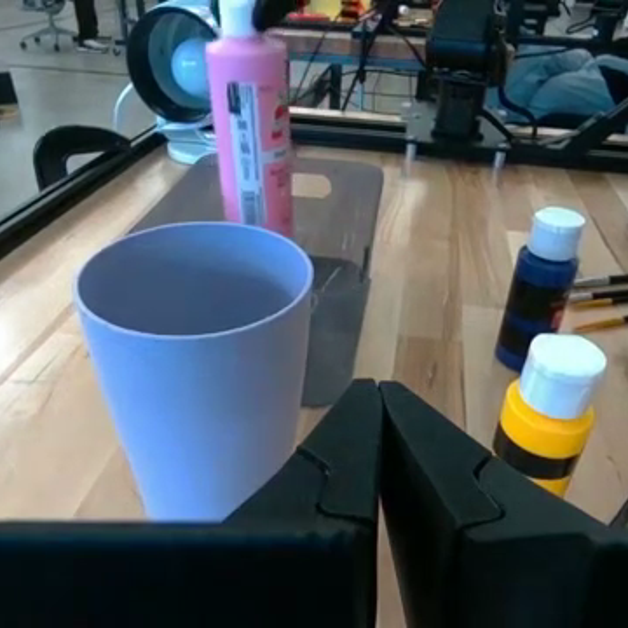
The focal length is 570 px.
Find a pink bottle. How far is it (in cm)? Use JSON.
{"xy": [245, 54], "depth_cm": 32.8}
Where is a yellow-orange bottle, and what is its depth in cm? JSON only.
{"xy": [546, 419], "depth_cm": 20.8}
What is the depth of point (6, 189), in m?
2.967
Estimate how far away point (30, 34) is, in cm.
522.2
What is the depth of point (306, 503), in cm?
6.1
